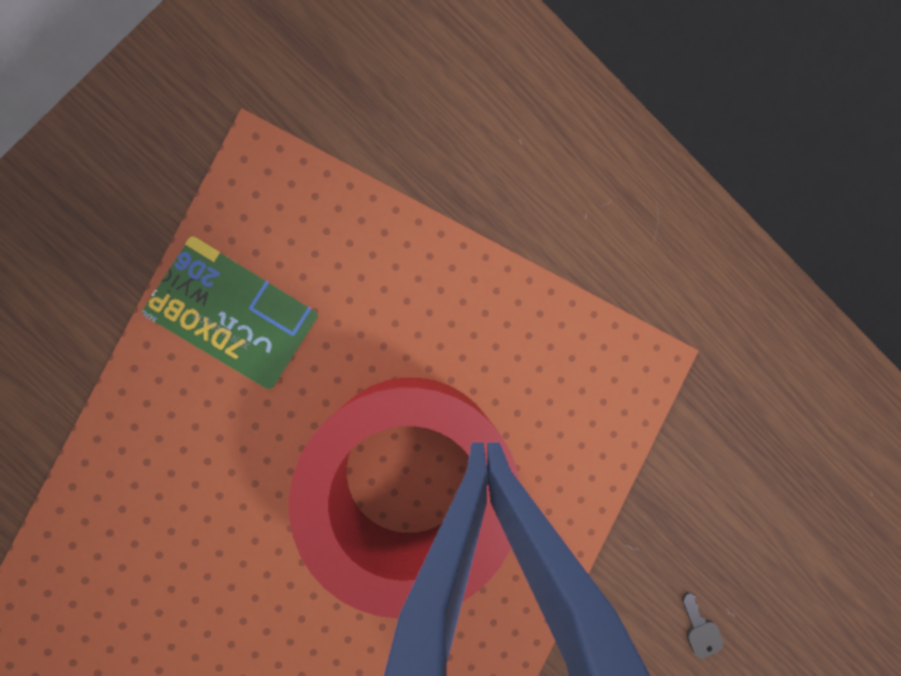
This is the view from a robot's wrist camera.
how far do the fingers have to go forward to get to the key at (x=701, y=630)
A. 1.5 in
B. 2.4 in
B.

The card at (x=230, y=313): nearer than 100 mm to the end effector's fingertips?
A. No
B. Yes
A.

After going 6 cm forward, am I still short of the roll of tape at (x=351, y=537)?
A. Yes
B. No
B.

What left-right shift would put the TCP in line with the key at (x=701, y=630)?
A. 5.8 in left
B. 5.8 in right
B.

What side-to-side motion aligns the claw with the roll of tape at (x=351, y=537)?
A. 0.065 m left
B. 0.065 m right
A.

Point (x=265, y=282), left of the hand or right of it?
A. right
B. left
B.

